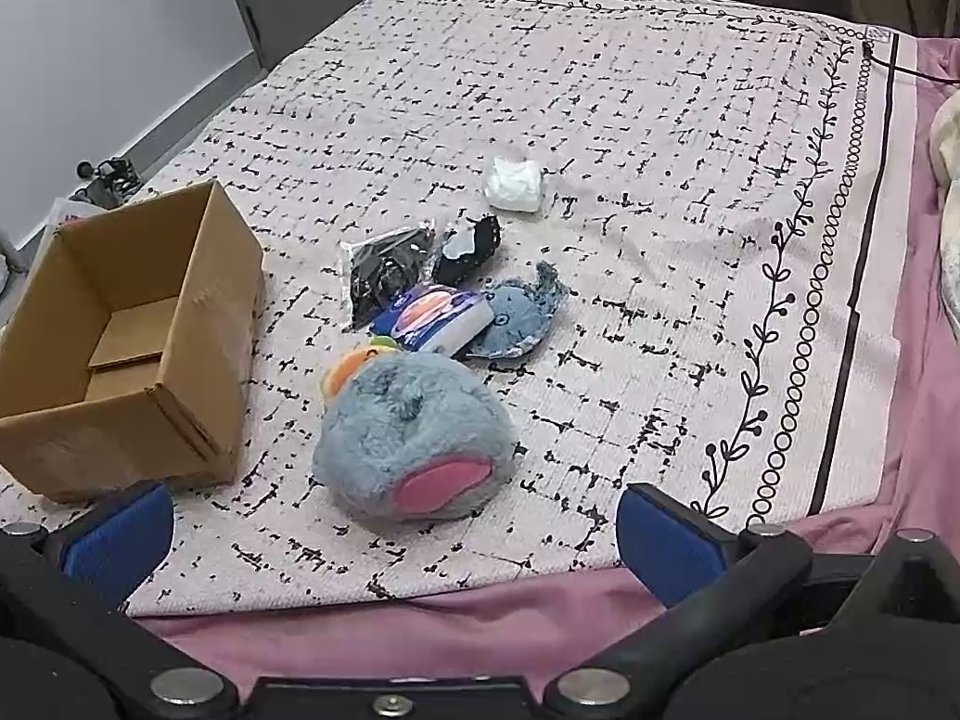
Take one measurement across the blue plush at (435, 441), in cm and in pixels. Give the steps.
Real size ≈ 9.7 cm
Edge pixels: (321, 426), (514, 452)
Size in the image = sqrt((514 - 321)^2 + (452 - 426)^2) = 195 px
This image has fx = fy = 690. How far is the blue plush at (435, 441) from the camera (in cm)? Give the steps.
Depth = focal length * real size / size in the image = 690 * 9.7 / 195 = 34.3 cm
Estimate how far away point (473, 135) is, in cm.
57.5
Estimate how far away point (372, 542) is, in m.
0.345
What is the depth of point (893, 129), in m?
0.460
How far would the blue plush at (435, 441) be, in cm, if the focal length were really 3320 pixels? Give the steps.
Depth = focal length * real size / size in the image = 3320 * 9.7 / 195 = 165.1 cm
